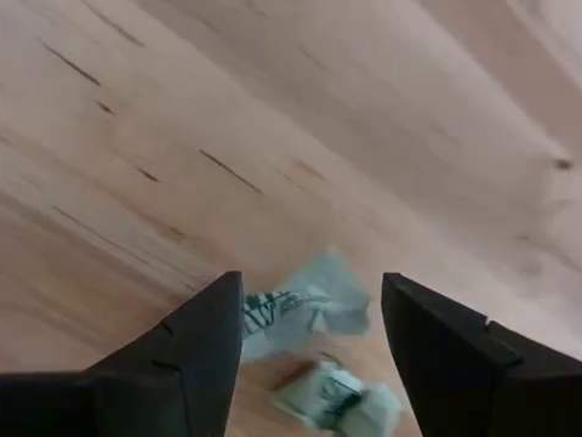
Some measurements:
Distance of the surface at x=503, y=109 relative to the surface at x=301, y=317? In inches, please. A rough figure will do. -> 4
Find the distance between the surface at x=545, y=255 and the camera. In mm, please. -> 141
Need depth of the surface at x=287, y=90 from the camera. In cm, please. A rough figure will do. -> 11
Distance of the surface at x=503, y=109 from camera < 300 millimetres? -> yes
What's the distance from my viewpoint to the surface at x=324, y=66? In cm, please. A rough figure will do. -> 11
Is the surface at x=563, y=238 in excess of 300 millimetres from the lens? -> no
